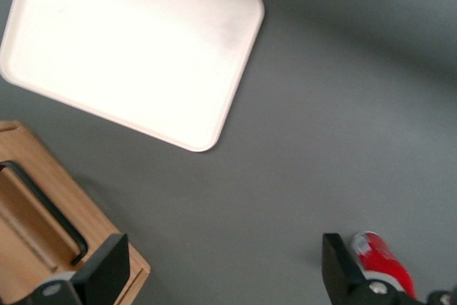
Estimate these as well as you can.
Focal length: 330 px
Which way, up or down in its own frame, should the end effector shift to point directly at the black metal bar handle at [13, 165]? down
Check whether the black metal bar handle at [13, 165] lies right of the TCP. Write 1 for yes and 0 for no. 0
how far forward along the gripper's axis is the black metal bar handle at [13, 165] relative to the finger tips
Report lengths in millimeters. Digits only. 269
